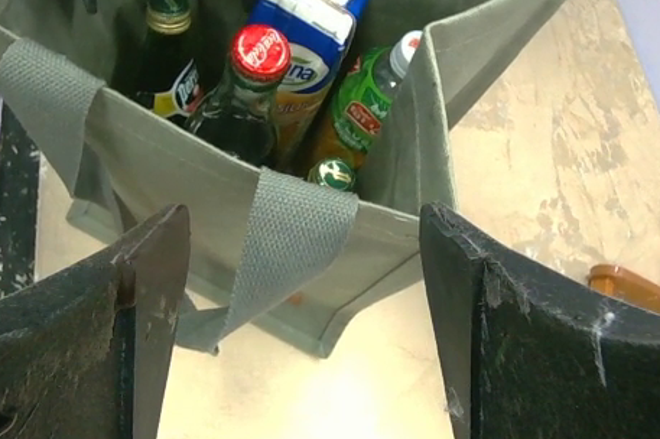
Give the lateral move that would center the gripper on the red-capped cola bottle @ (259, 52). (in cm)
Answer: Probably 2.0 centimetres left.
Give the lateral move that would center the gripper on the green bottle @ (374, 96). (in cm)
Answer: Probably 4.6 centimetres right.
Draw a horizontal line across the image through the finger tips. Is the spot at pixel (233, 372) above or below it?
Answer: In the image, the spot at pixel (233, 372) is below the finger tips.
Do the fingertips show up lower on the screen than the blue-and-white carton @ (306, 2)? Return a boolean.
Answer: True.
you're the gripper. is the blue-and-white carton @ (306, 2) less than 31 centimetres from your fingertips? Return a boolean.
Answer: true
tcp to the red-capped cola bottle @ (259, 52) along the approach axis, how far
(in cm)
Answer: 11.0 centimetres ahead.
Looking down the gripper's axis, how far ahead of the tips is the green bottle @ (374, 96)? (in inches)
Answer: 7.3 inches from the fingertips.
